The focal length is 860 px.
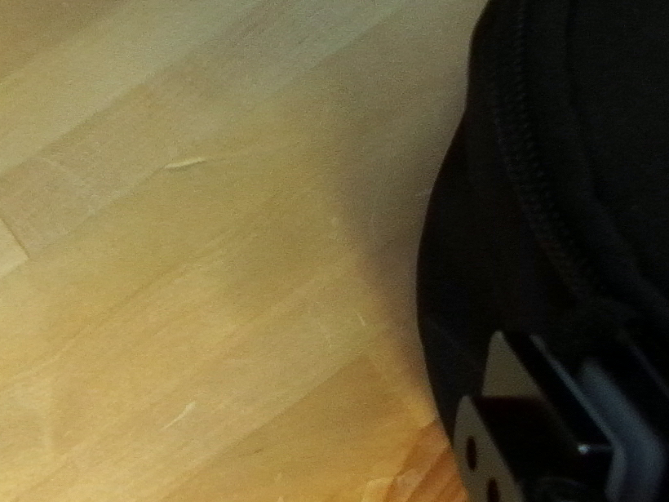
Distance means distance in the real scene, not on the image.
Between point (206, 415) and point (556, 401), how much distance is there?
0.137 metres

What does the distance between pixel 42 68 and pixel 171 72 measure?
4.2 centimetres

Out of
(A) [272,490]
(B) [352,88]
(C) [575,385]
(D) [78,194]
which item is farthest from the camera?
(B) [352,88]

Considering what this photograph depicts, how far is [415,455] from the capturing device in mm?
252

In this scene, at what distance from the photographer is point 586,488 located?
119 mm

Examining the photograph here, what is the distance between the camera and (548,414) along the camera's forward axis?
13.4 centimetres

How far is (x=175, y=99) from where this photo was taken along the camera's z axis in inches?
10.98

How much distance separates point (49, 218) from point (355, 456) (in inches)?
4.71

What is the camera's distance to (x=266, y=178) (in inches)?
10.78

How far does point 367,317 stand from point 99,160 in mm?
98

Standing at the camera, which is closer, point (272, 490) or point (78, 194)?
point (272, 490)

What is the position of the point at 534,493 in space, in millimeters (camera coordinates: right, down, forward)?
(26, 33, 117)

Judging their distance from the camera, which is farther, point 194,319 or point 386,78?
point 386,78

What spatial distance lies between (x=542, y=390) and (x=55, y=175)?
0.597 feet

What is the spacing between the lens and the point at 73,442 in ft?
0.790

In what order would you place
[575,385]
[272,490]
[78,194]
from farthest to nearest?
[78,194], [272,490], [575,385]

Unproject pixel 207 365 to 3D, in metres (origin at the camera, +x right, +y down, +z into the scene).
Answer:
(-0.038, 0.034, 0.253)

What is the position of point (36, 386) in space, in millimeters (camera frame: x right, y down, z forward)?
(-89, 40, 245)

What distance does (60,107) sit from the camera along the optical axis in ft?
0.897

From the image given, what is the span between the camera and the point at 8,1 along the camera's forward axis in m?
0.283

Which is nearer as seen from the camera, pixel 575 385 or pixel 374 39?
pixel 575 385

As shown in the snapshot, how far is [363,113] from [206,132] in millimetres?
51

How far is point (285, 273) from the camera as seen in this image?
26.5cm
